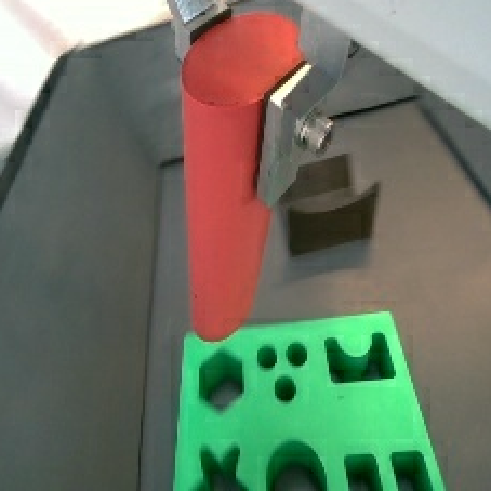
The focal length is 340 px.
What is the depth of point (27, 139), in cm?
48.2
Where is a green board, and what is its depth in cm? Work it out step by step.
Position in the image: (334, 405)
Endpoints: (180, 402), (416, 402)
Apparent span = 416 - 180 = 236 px
Actual span ~ 22.7 cm
Distance = focal length * actual span / apparent span = 340 * 22.7 / 236 = 32.7 cm
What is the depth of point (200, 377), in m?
0.368
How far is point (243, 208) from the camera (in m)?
0.151
